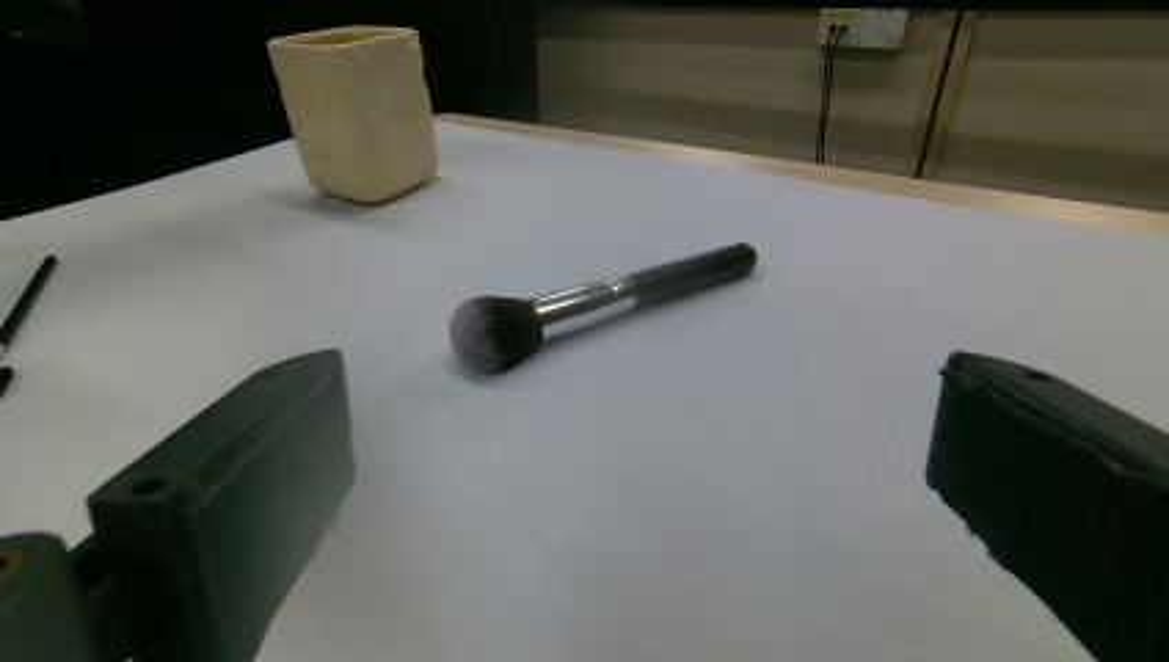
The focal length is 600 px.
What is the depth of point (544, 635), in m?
0.16
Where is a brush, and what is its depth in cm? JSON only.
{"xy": [500, 324], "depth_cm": 25.7}
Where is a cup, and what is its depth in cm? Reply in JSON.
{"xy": [354, 92], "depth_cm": 39.0}
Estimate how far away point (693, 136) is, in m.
1.60
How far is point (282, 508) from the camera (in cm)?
7.0
